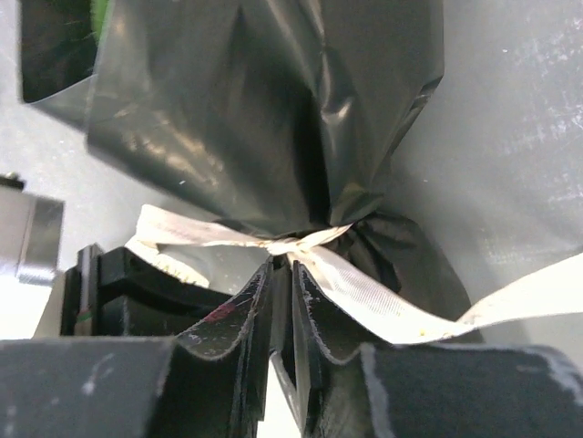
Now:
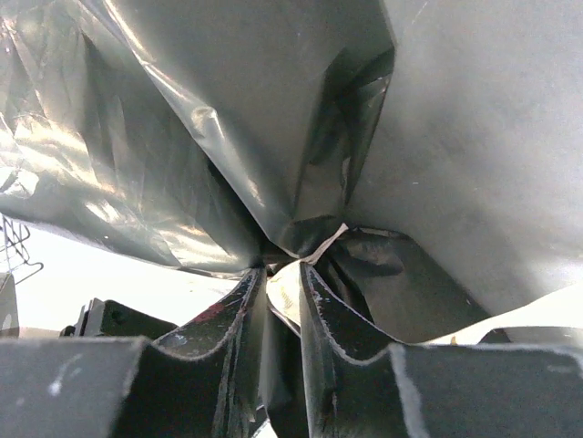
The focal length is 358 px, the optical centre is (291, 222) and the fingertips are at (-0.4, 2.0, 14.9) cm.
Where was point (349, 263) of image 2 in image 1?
[374, 236]
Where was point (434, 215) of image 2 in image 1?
[439, 208]
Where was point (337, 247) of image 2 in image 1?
[363, 223]
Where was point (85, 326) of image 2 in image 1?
[100, 269]
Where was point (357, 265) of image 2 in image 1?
[380, 238]
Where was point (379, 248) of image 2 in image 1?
[397, 228]
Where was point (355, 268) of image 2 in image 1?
[379, 241]
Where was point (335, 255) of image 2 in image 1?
[362, 230]
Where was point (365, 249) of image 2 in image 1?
[386, 227]
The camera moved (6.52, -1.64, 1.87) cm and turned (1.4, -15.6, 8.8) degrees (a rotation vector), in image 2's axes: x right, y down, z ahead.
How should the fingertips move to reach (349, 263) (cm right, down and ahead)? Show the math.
Match in image 1: (374, 236)
Lens distortion: small
Corrected for the turn = (374, 236) rotated by (-1.4, 15.6, -8.8) degrees = (488, 224)
Disparity in x = 488 − 349 = 139 px
Pixels from centre = 488 − 291 = 197 px
Depth = (focal length × move right − pixels from centre × move ahead) / disparity = (358 × 6.52 − 197 × 1.87) / 139 = (2334.16 − 368.39) / 139 = 1965.77 / 139 = 14.1 cm
Right of the camera = (x − centre x) × depth / focal length = (349 − 291) × 14.1 / 358 = 2.3 cm
Down from the camera = (y − centre y) × depth / focal length = (263 − 222) × 14.1 / 358 = 1.6 cm
From the fingertips = (right, down, depth) − fingertips = (2.3, 1.6, 14.1) − (-0.4, 2.0, 14.9) = (2.7, -0.4, -0.8) cm
Between the fingers? maybe
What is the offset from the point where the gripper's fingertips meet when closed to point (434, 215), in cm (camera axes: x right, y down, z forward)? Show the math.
Match in image 1: (439, 208)
Lens distortion: small
Corrected for the turn = (439, 208) rotated by (-1.4, 15.6, -8.8) degrees = (566, 180)
Disparity in x = 566 − 434 = 132 px
Pixels from centre = 566 − 291 = 275 px
Depth = (focal length × move right − pixels from centre × move ahead) / disparity = (358 × 6.52 − 275 × 1.87) / 132 = (2334.16 − 514.25) / 132 = 1819.91 / 132 = 13.8 cm
Right of the camera = (x − centre x) × depth / focal length = (434 − 291) × 13.8 / 358 = 5.5 cm
Down from the camera = (y − centre y) × depth / focal length = (215 − 222) × 13.8 / 358 = -0.3 cm
From the fingertips = (right, down, depth) − fingertips = (5.5, -0.3, 13.8) − (-0.4, 2.0, 14.9) = (5.9, -2.3, -1.1) cm
Between the fingers? no
